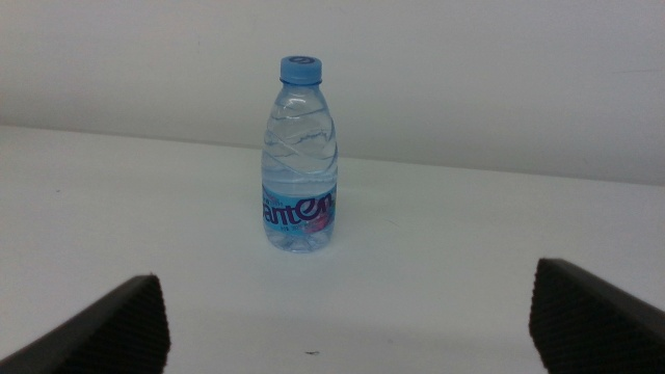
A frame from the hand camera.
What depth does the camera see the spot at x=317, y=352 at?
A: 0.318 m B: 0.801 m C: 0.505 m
A
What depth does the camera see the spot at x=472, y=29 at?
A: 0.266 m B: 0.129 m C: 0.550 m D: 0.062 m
C
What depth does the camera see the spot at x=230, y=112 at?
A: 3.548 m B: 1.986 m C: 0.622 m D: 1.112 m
C
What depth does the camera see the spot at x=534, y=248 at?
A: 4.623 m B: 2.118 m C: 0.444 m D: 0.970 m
C
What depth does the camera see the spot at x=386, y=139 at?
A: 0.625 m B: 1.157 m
A
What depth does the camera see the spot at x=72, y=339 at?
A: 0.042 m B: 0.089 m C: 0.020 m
B
